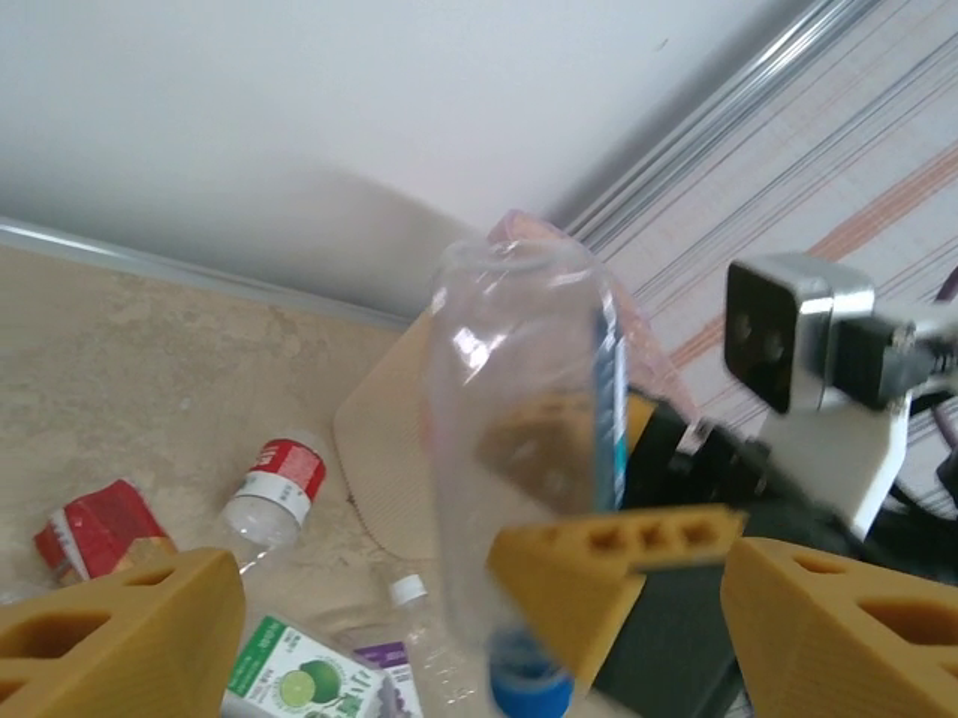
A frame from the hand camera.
### What's the along-axis gap between the gripper tips and the red label at column 285, row 456?
33.5 centimetres.

### How far is the red label at column 285, row 456 laterally from where the fingertips are?
16.2 centimetres to the left.

### Is the red packet inside 60 centimetres of the manipulator's finger tips?
Yep.

